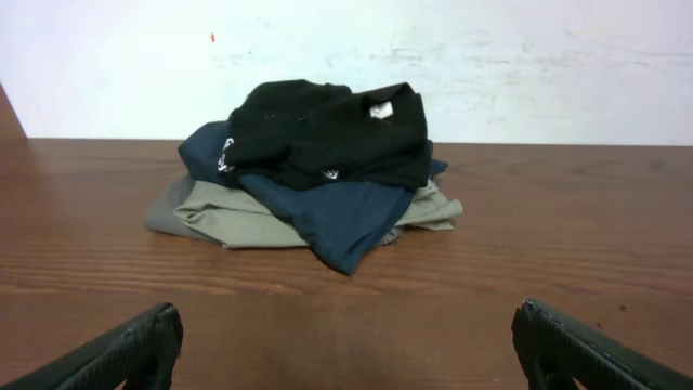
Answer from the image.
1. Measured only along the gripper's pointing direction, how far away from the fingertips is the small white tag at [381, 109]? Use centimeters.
35.6 centimeters
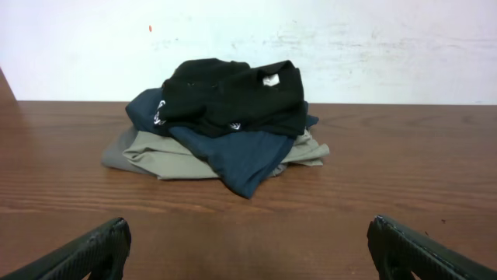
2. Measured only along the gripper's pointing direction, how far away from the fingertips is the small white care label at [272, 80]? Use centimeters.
35.5 centimeters
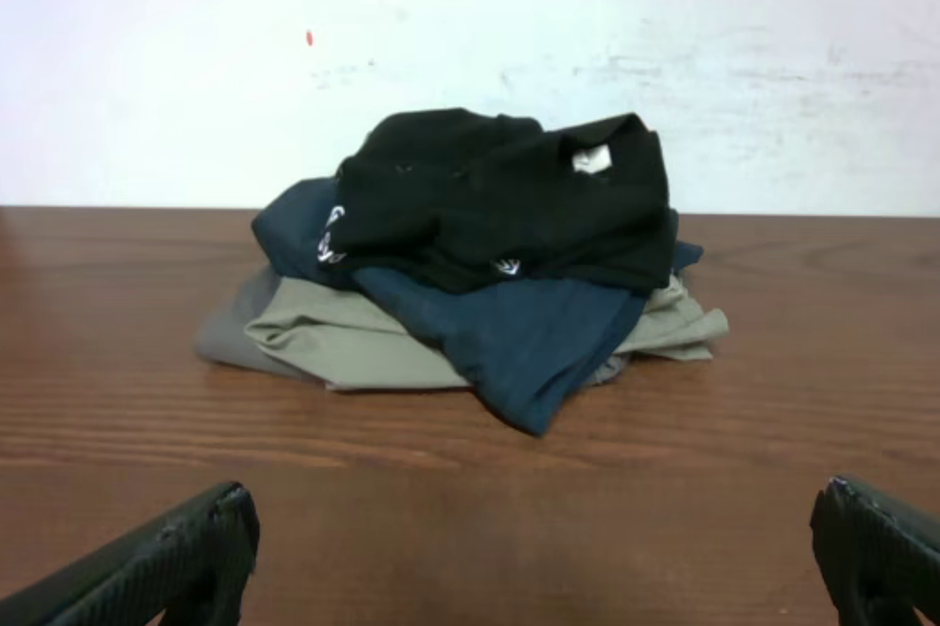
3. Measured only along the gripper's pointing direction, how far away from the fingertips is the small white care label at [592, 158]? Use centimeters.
35.7 centimeters
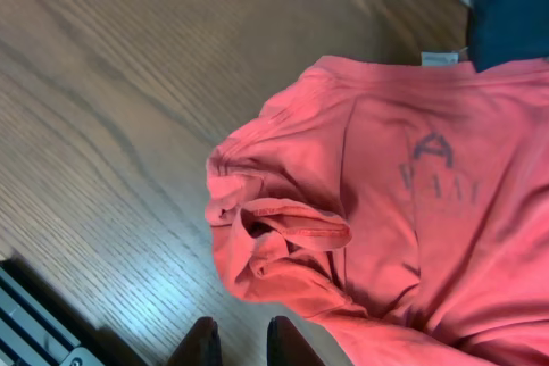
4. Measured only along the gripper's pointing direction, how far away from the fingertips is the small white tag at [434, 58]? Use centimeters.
28.3 centimeters
